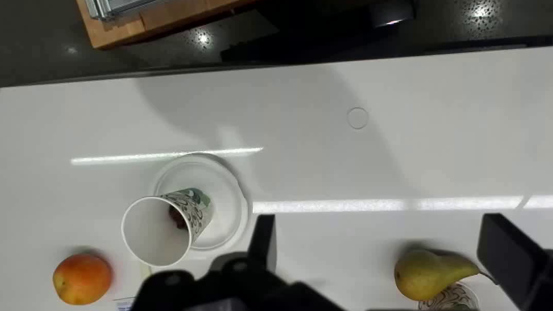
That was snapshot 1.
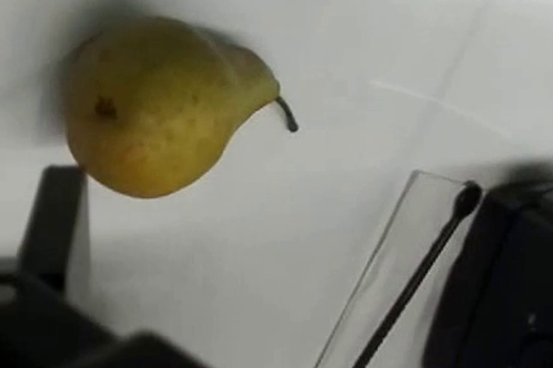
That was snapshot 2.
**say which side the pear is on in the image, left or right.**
left

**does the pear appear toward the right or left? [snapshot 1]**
right

